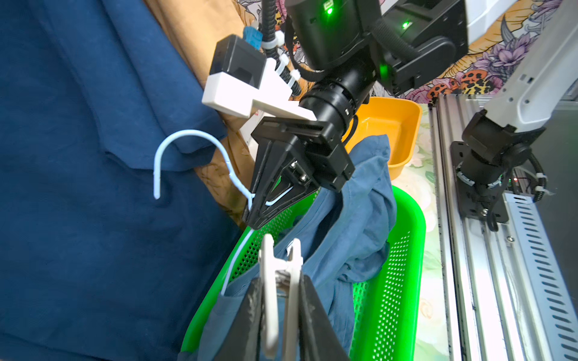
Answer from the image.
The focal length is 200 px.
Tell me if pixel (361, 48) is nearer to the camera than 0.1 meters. no
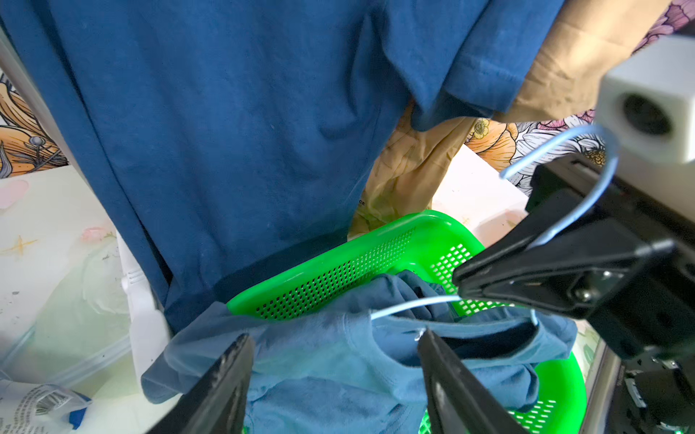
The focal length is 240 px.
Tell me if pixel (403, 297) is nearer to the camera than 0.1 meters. no
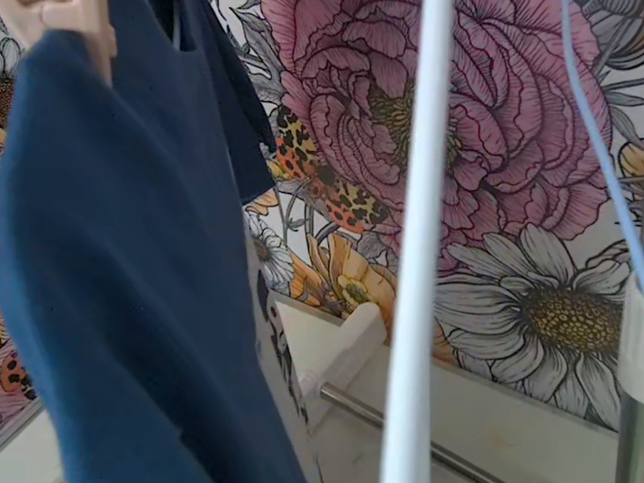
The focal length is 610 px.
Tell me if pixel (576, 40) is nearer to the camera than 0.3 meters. no
